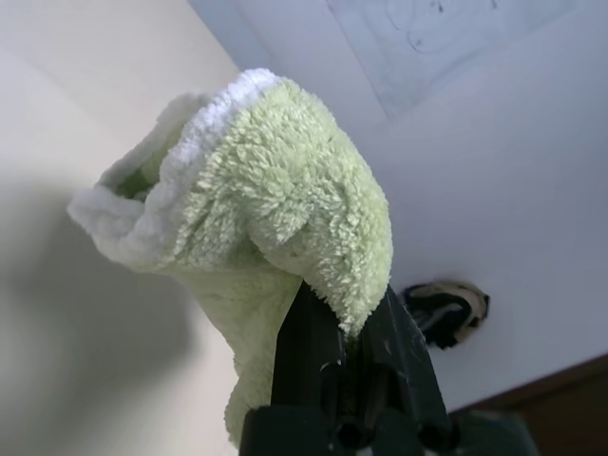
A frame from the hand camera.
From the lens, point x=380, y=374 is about 7.6 cm away.
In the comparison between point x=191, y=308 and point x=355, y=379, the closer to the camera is point x=355, y=379.
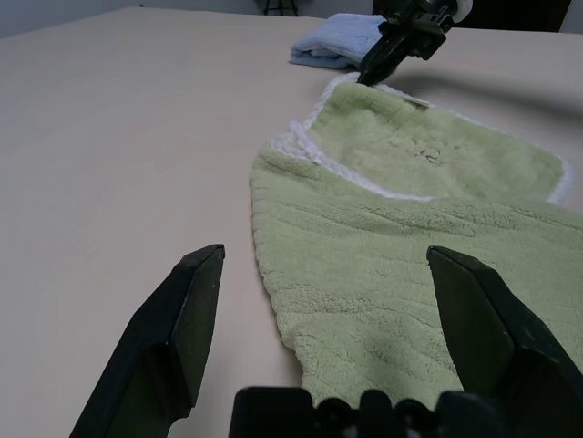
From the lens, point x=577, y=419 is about 6.2 cm away.
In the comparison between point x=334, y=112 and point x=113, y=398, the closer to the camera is point x=113, y=398.
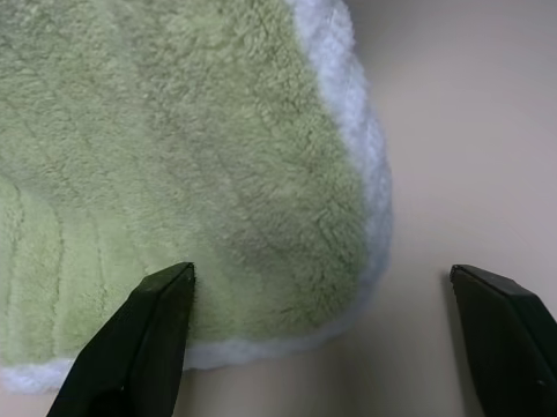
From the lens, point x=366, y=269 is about 13.7 cm away.
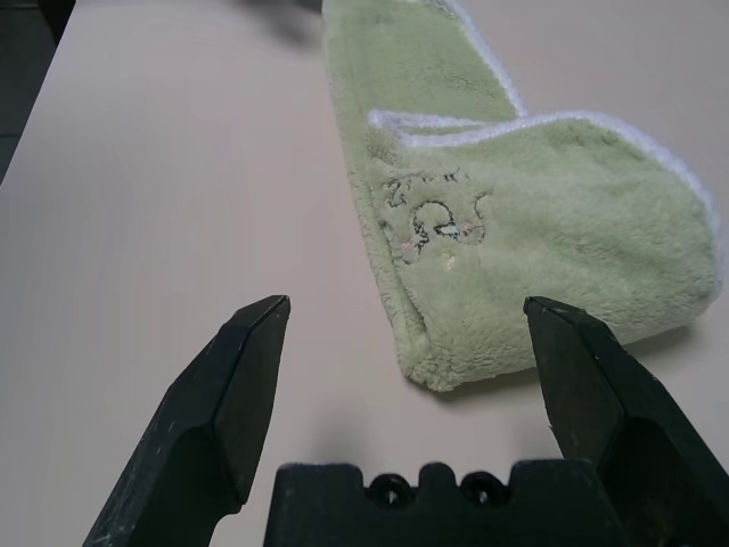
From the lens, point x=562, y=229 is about 18.3 cm away.
